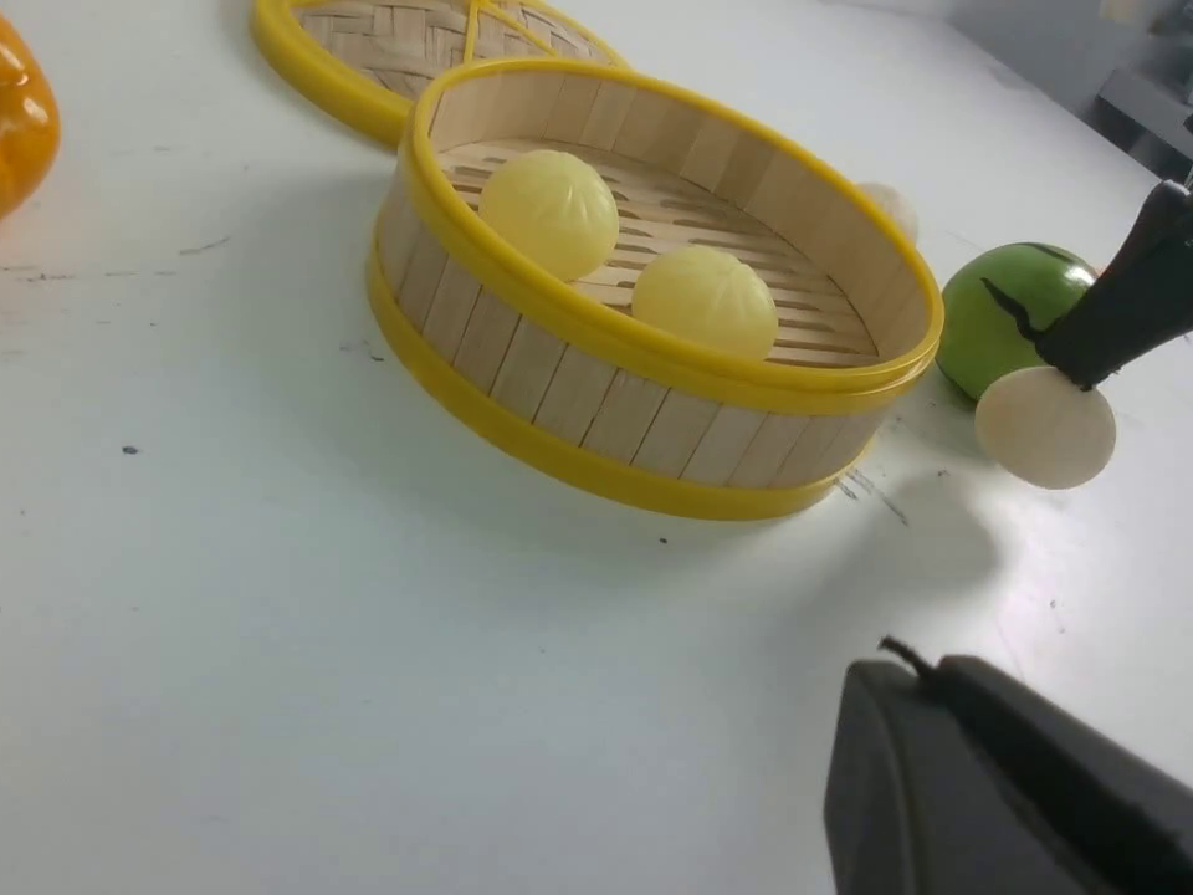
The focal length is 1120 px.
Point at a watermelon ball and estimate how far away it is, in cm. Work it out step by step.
Position in the image: (1033, 271)
Opposite edges: (959, 386), (1043, 245)
Apparent span = √((1043 − 959)² + (386 − 245)²) = 164 px
Real span ≈ 6.9 cm
Depth = focal length × real span / apparent span = 1120 × 6.9 / 164 = 47.1 cm
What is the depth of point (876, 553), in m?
0.418
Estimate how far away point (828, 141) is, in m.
0.759
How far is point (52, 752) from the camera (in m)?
0.256
